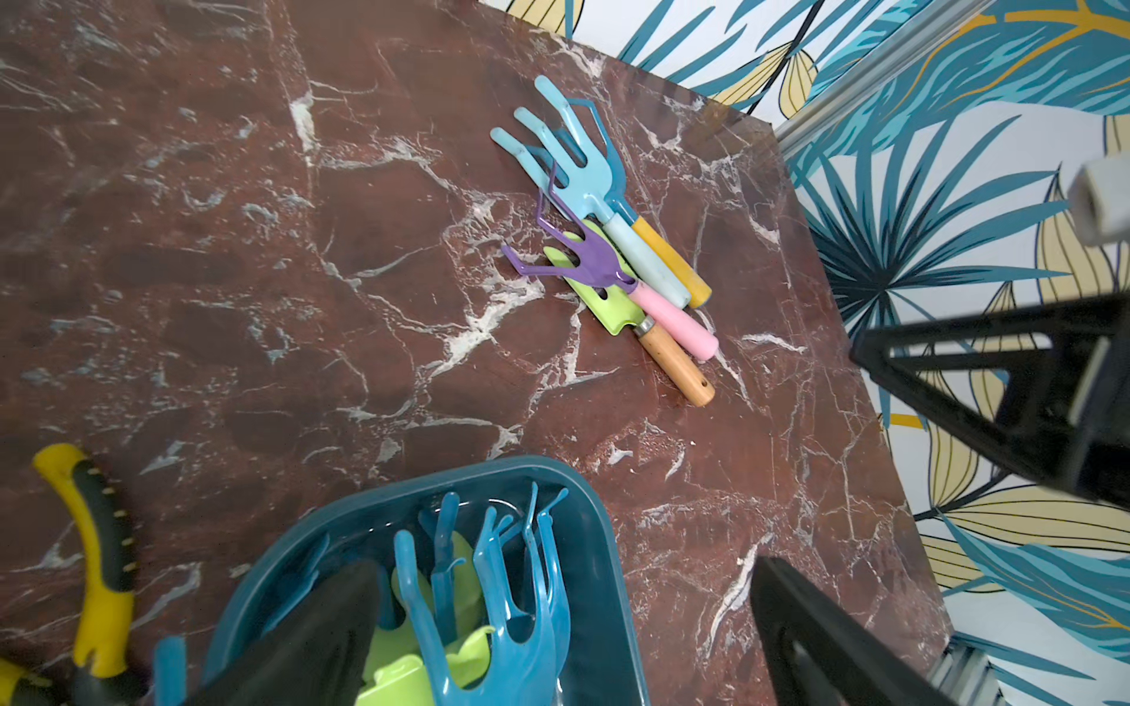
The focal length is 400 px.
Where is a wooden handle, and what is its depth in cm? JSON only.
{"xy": [672, 359], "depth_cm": 33.9}
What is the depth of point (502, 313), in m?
0.289
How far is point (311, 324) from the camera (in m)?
0.224
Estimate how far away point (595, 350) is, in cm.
32.4
